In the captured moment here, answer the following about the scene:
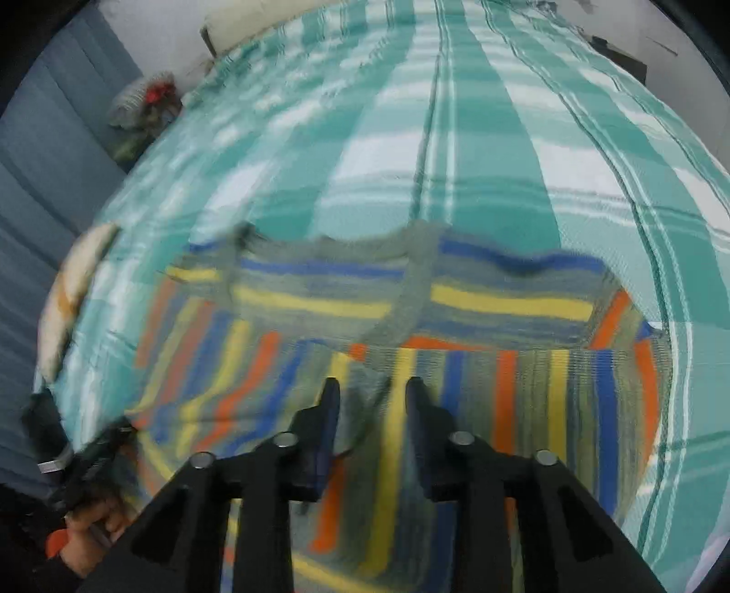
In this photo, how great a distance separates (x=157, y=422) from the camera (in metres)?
0.162

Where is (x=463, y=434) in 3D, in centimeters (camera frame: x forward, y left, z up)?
(7.4, -2.8, -3.6)

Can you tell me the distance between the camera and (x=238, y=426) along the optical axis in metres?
0.142

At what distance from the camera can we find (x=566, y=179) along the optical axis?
149mm

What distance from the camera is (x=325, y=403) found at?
0.095 meters

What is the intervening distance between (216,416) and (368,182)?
19.5 centimetres

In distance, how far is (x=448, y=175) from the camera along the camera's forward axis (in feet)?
0.579

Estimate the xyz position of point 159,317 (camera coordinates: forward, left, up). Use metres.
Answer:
(0.211, 0.196, -0.004)

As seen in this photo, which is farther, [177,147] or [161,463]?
[177,147]

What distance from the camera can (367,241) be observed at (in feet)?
0.558

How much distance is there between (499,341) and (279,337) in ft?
0.391

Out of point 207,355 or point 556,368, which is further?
point 207,355

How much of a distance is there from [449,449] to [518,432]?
5.0cm

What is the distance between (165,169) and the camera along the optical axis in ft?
1.610

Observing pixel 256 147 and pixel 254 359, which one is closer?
pixel 254 359

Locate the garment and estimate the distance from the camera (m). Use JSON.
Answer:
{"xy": [479, 328], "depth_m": 0.126}

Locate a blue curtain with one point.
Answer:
[42,151]

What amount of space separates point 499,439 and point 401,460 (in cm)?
4.3

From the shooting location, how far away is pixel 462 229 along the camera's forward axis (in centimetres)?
15.2
